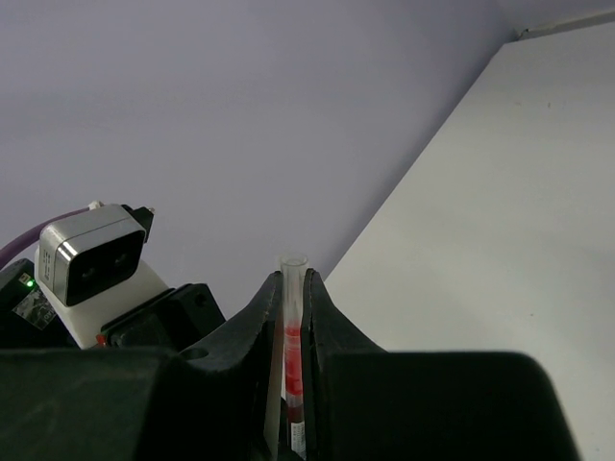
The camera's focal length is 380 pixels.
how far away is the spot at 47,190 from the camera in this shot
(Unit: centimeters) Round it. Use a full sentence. Relative to the camera, the spot at 47,190 sits at a depth of 51 cm.
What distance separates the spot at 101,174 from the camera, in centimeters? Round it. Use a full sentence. The distance between the lens and the spot at 101,174 is 53 cm.
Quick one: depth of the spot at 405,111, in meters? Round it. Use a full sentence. The camera sees the spot at 405,111 at a depth of 0.65 m.
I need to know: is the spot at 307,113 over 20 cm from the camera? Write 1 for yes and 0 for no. 1
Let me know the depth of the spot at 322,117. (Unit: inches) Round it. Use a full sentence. In camera coordinates, the spot at 322,117 has a depth of 24 in.
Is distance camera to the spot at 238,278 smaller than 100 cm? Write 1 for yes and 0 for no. 1
